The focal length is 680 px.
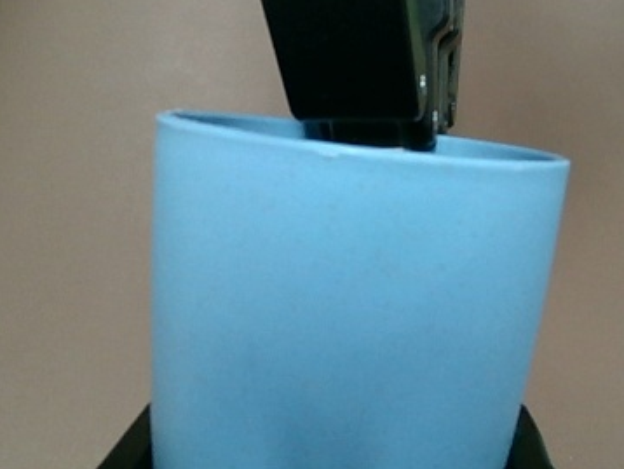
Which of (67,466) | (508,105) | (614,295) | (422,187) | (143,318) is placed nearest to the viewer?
(422,187)

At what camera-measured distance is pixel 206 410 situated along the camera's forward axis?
116mm

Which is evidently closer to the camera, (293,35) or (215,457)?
(215,457)

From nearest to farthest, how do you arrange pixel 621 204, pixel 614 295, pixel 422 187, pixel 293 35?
pixel 422 187 < pixel 293 35 < pixel 614 295 < pixel 621 204

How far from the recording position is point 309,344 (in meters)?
0.105

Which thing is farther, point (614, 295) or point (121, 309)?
point (614, 295)

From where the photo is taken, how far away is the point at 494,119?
64.2cm

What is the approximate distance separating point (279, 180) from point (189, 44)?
1.907ft

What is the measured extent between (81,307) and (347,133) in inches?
14.75

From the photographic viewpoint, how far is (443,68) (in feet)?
0.599

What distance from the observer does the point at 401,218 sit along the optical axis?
9.8 centimetres

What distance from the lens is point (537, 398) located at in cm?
50.3

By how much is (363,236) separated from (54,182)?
49.9 cm

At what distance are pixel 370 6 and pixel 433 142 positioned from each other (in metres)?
0.038

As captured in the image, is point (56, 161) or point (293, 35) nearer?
point (293, 35)

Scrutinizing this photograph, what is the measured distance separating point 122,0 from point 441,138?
22.64 inches

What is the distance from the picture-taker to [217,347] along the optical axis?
0.111m

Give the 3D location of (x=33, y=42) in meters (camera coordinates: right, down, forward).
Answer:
(-0.249, -0.174, 0.620)

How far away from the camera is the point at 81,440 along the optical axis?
1.500 ft

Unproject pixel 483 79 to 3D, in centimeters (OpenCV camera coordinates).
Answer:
(17.6, -15.9, 66.9)

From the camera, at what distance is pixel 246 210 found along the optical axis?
0.334 feet

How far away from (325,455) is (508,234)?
4.6 centimetres

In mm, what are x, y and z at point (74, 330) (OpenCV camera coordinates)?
(-163, 65, 493)
